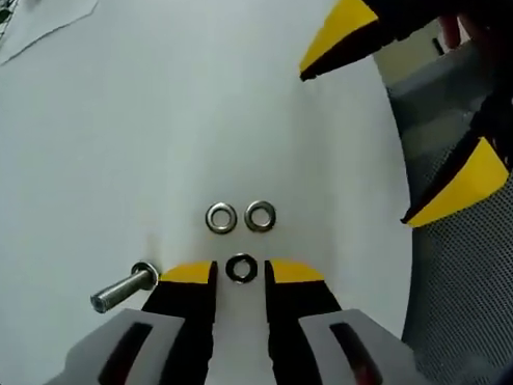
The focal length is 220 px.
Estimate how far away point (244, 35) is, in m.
0.17
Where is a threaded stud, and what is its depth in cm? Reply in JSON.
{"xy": [126, 287], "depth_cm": 8.9}
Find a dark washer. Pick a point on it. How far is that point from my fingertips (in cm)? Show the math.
Where the fingertips would meet: pixel (232, 249), depth ≈ 12.4 cm
Dark washer: pixel (241, 268), depth ≈ 12.7 cm
Ahead = object depth - fingertip depth = 12.7 - 12.4 = 0.3 cm
Right of the fingertips ≈ 0.5 cm
Down from the fingertips ≈ 1.4 cm
Straight-line distance = sqrt(ahead^2 + right^2 + down^2) = sqrt(0.3^2 + 0.5^2 + 1.4^2) = 1.5 cm
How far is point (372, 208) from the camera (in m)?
0.13
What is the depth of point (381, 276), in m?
0.12
